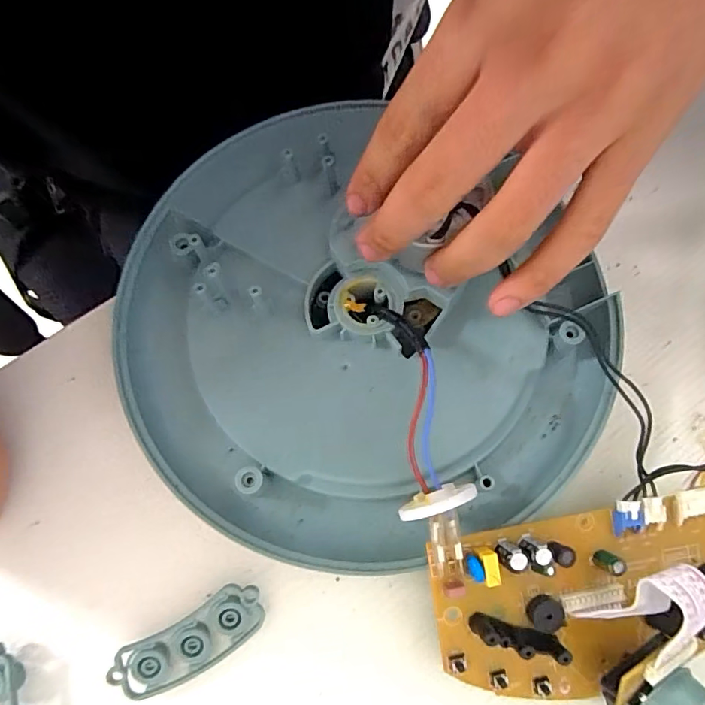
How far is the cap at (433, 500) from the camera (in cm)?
20.2
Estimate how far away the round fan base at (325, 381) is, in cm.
22.5
